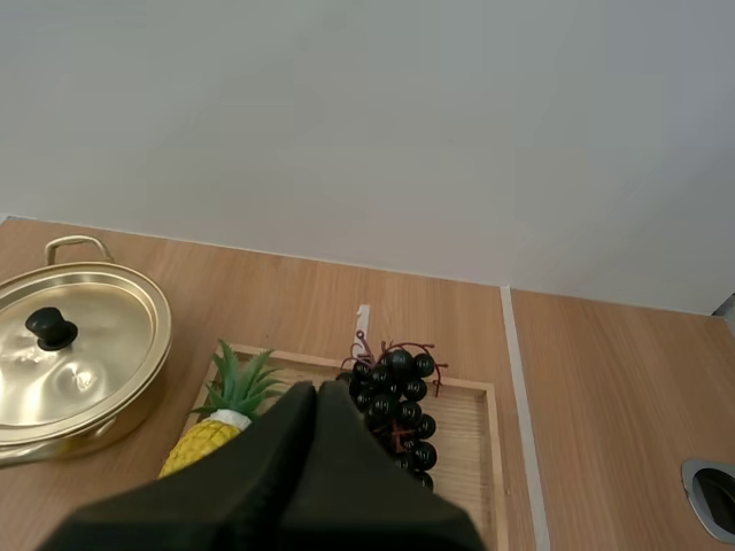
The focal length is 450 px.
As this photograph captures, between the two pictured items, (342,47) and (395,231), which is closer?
(342,47)

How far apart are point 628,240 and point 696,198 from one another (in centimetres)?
6.9

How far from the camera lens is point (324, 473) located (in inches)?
2.60

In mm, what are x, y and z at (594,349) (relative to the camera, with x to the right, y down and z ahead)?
(241, 76, 479)

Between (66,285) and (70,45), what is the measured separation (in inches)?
8.08

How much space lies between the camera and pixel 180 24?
0.354 metres

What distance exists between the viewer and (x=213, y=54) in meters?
0.369

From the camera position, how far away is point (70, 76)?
397 millimetres

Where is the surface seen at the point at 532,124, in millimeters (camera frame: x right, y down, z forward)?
(139, -133, 383)

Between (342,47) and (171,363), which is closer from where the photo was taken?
(342,47)

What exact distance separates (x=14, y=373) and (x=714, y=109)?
0.577 meters

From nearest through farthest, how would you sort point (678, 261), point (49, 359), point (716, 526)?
1. point (49, 359)
2. point (716, 526)
3. point (678, 261)

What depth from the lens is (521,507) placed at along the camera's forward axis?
36.2 centimetres

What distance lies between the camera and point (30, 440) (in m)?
0.287

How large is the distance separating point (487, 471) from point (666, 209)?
0.303 metres

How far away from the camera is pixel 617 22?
1.050 feet

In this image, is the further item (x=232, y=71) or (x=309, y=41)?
(x=232, y=71)

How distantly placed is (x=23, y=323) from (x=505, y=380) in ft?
1.396

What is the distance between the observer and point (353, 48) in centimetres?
35.3

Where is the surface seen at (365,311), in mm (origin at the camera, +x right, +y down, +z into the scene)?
(-6, 36, 488)

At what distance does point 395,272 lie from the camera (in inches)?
20.95

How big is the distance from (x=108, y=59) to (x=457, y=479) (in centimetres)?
46.3

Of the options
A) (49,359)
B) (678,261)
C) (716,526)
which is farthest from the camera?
(678,261)
